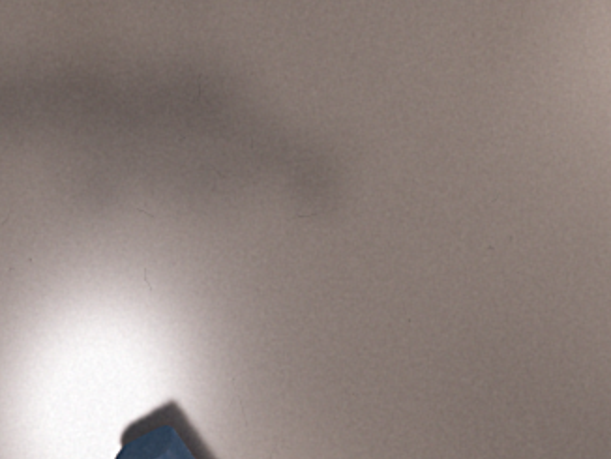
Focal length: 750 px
What is the depth value of the surface at (134, 118)? Somewhere near 8.6 inches.
If I'm looking through this camera, how far away is the surface at (355, 190)? Depth: 9.3 inches.
how much behind the surface at (199, 40) is the surface at (461, 403) About 2.3 inches further away.
The surface at (546, 326) — depth? 10.4 inches or so.
Please report the distance between the lens and the surface at (553, 381). The surface at (553, 381) sits about 10.8 inches away.
From where this photo was taken, how far away is the surface at (506, 130)? It's about 9.4 inches away.
Estimate how far the surface at (199, 40) lies from the surface at (355, 190) in the physical scene. roughly 2.6 inches
